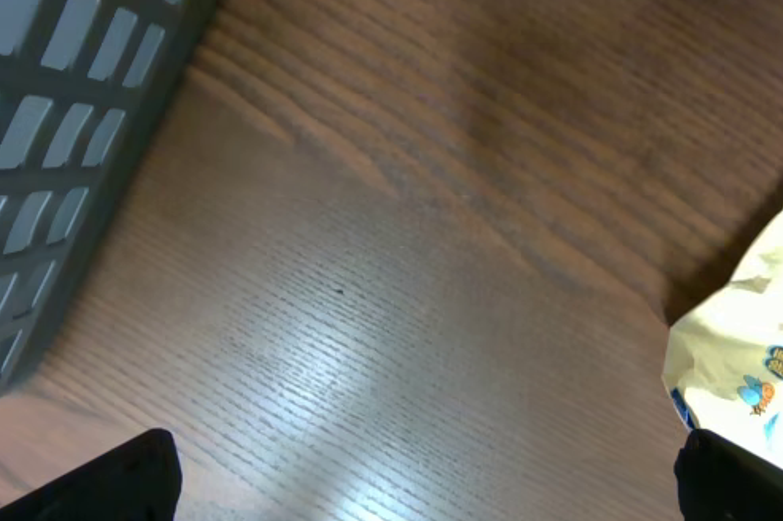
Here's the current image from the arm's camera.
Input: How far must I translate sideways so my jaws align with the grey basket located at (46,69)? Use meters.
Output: left by 0.112 meters
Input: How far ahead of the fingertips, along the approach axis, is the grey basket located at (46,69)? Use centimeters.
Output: ~9.3 centimeters
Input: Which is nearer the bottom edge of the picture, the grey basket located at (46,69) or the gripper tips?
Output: the gripper tips
